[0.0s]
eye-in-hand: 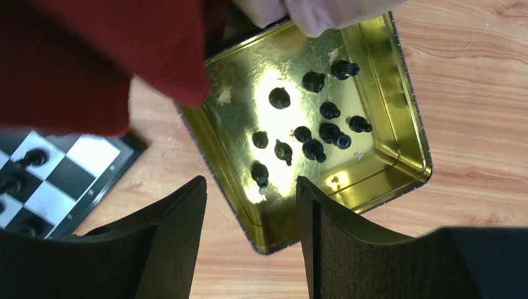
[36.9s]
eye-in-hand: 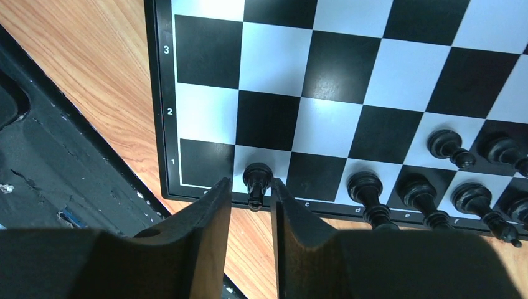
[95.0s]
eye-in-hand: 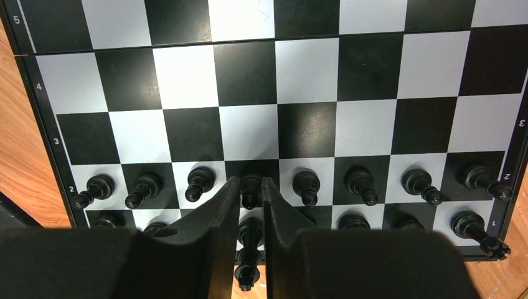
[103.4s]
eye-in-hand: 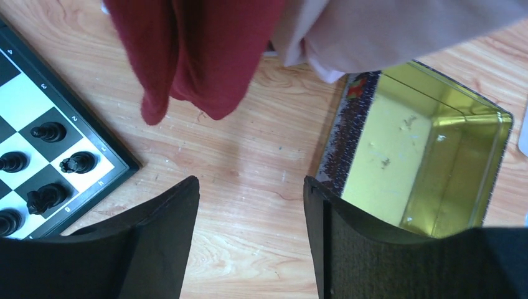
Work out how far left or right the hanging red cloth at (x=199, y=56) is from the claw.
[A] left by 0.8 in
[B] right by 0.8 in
A
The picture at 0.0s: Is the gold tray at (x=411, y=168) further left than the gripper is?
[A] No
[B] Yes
A
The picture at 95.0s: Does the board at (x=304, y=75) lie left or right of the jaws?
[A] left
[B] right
B
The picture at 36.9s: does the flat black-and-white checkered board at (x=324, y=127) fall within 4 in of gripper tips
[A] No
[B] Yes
B
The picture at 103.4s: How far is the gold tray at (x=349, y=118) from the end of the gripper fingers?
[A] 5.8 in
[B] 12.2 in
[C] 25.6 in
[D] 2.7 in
A
